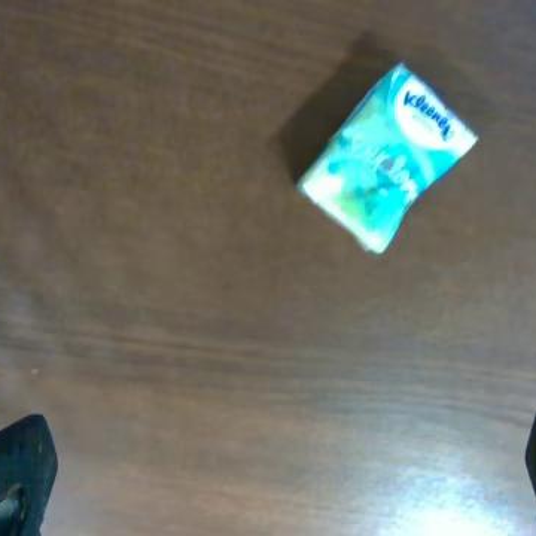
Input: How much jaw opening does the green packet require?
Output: 4.8 centimeters
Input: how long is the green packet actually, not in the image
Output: 7.5 centimeters
